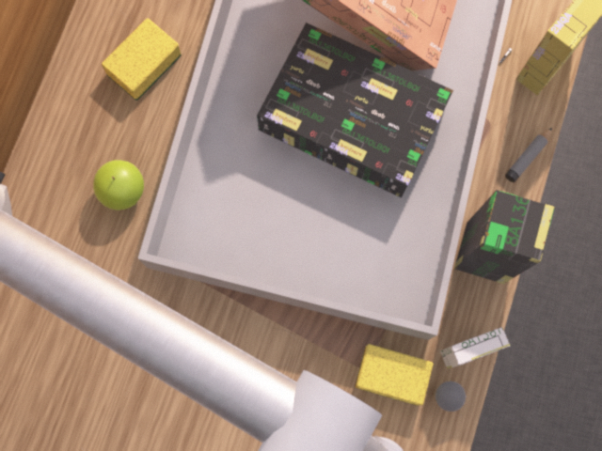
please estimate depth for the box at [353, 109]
about 1198mm
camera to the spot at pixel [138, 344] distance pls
about 606mm
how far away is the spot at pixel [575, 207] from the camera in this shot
about 1925mm
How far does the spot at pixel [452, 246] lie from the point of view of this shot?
about 1154mm
